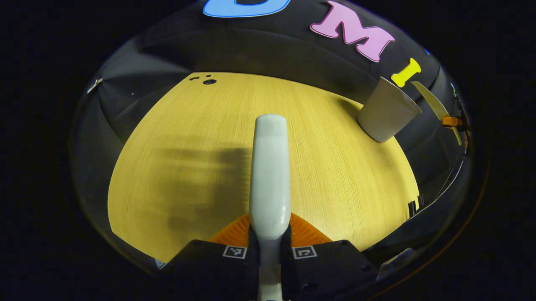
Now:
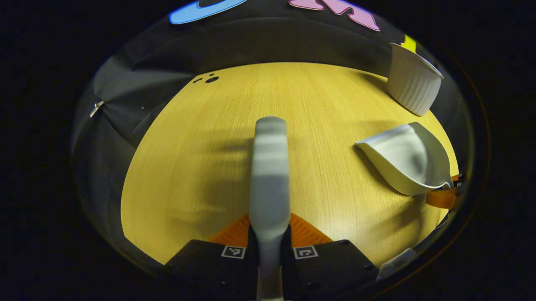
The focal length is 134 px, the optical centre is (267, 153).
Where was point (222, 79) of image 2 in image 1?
[221, 84]
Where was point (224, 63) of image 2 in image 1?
[222, 67]
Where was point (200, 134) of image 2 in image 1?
[204, 136]
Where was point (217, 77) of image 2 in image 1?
[214, 79]
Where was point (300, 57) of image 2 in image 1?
[291, 77]
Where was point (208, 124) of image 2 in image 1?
[212, 128]
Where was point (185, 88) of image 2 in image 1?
[182, 84]
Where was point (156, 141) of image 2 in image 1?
[154, 135]
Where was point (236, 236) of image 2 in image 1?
on the gripper
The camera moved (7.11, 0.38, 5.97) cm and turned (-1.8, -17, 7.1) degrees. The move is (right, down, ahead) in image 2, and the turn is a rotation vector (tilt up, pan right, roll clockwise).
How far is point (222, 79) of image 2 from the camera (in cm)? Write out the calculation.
Same point in image 1: (221, 84)
Lens distortion: too large to triangulate
Estimated depth ≈ 37.6 cm
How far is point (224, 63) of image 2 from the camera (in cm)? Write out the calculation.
Same point in image 1: (222, 67)
Lens distortion: too large to triangulate
Estimated depth ≈ 41.4 cm
